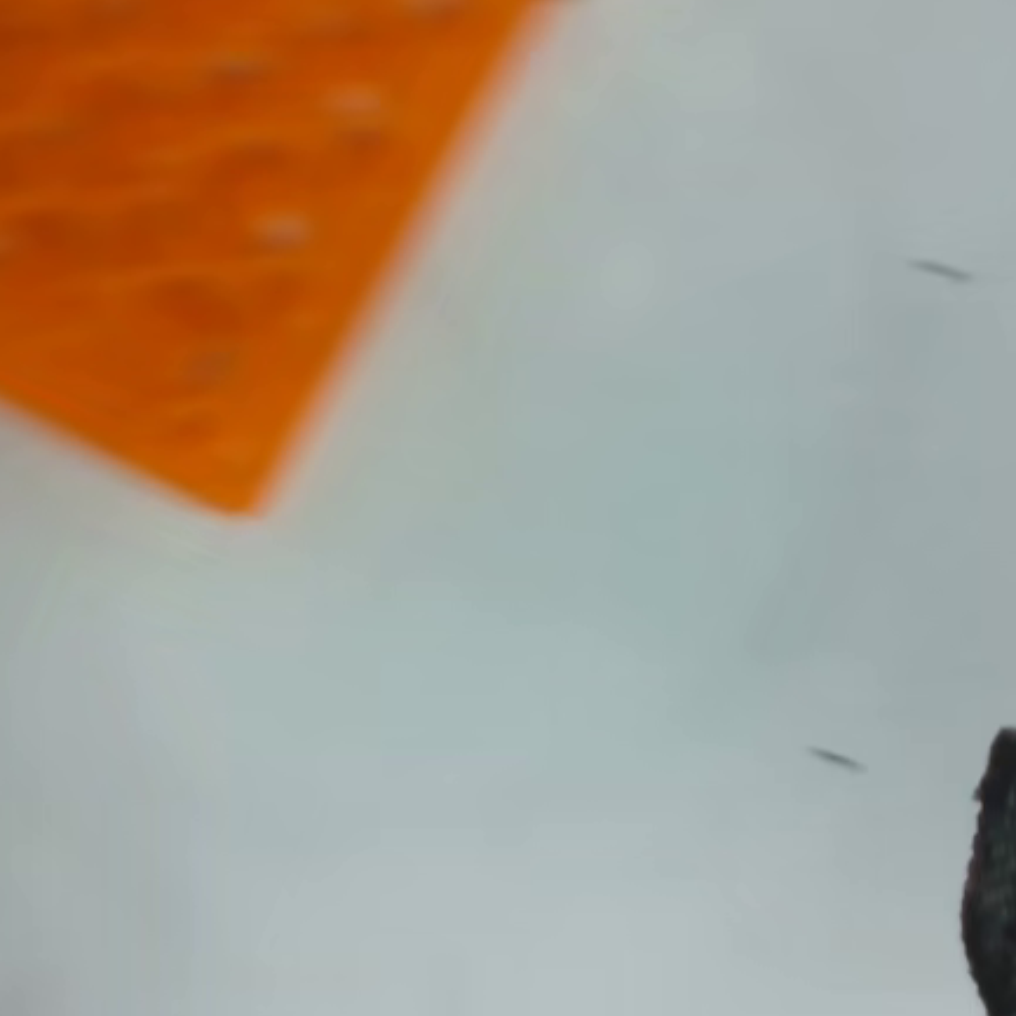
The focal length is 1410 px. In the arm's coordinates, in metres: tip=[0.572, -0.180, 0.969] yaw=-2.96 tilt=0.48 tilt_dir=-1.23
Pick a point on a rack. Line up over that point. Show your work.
Rack: at (125, 163)
Where the gripper would land: (470, 667)
Gap right in the image ≈ -0.081 m
Gap up in the image ≈ 0.124 m
Image right, in the arm's axes = (cos(yaw), sin(yaw)) = (cos(-2.96), sin(-2.96)) = (-0.984, -0.181)
Image up, in the arm's axes = (-sin(yaw), cos(yaw)) = (0.181, -0.984)
Move = gap right × image right + gap up × image up = -0.081 × (-0.984, -0.181) + 0.124 × (0.181, -0.984) = (0.102, -0.107) m
Goal = tip + move = (0.572, -0.180) + (0.102, -0.107) = (0.674, -0.287) m
Length of the move = √(0.102² + (-0.107)²) = 0.148 m
Already lined up (within 0.02 m)? 0.148 ≥ 0.02, so no
